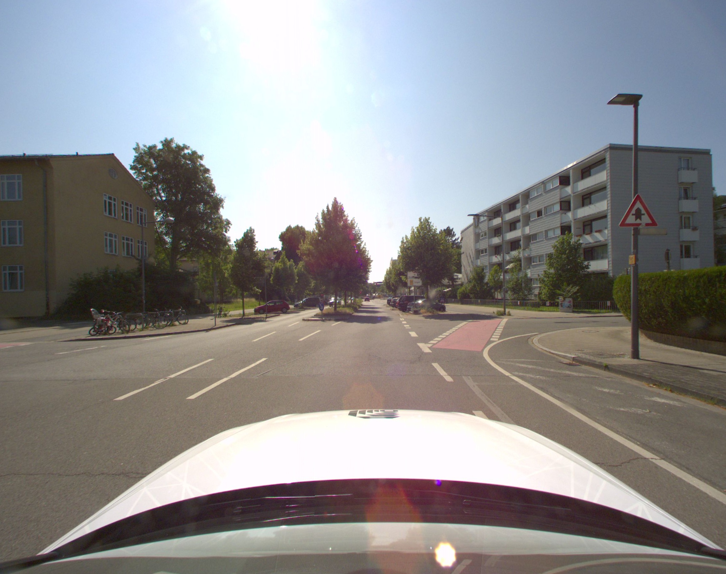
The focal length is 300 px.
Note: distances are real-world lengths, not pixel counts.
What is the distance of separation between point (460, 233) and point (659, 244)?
121ft

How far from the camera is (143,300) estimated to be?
21934mm

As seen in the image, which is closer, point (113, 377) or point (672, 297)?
point (113, 377)

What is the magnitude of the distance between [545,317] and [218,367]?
19.2 meters

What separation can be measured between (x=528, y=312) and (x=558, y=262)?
559cm

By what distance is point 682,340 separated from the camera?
7565 mm

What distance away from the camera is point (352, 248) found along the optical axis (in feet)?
81.1

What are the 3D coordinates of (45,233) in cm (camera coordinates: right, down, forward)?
(-2502, -411, 2465)

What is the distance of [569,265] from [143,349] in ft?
91.6

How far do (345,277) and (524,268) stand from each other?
25565 mm

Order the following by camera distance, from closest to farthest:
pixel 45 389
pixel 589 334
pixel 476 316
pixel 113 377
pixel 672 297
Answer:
pixel 45 389 → pixel 113 377 → pixel 672 297 → pixel 589 334 → pixel 476 316

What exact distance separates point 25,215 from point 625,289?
3847 centimetres

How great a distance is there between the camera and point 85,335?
49.7 feet

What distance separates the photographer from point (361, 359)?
727cm

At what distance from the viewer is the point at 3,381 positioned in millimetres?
6095

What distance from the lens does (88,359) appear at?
27.2 ft

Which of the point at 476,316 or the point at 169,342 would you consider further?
the point at 476,316

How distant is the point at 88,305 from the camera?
77.3ft

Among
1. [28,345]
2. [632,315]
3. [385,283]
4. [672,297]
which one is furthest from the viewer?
[385,283]

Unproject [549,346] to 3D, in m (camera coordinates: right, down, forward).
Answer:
(5.58, 1.75, 8.87)

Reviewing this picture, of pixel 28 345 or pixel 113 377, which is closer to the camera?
pixel 113 377

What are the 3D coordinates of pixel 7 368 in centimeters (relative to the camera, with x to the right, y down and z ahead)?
(-849, 193, 740)

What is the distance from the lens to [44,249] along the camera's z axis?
969 inches
